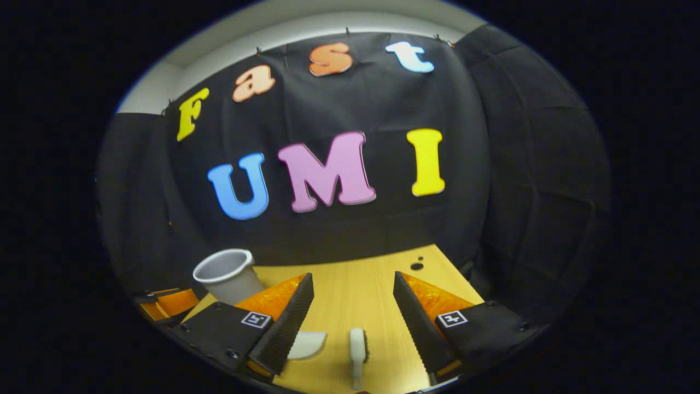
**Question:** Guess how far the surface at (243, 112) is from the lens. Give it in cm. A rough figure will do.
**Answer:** Looks like 58 cm.

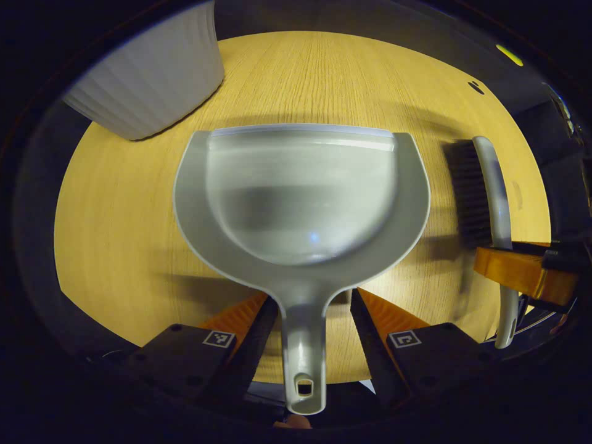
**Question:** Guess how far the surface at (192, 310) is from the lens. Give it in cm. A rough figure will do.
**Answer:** Looks like 14 cm.

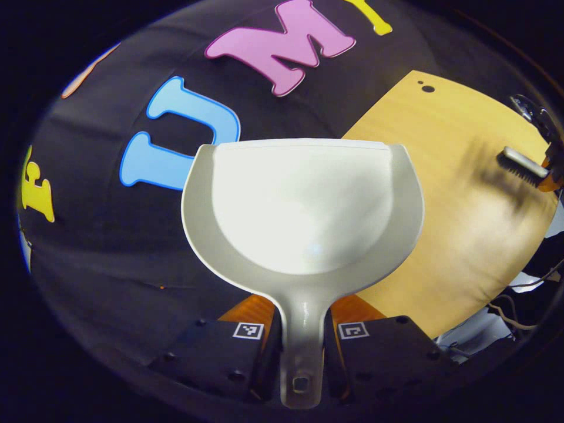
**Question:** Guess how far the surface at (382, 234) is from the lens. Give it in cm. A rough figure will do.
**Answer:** Looks like 13 cm.

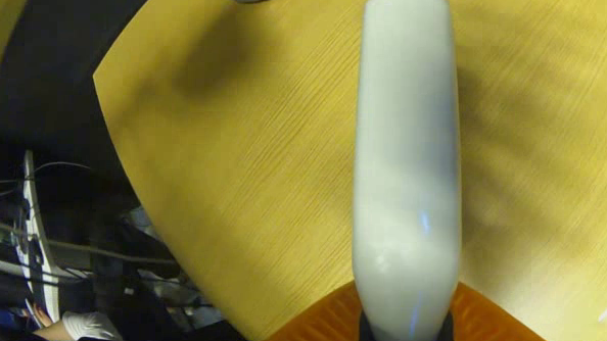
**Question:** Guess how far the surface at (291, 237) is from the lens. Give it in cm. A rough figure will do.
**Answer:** Looks like 29 cm.

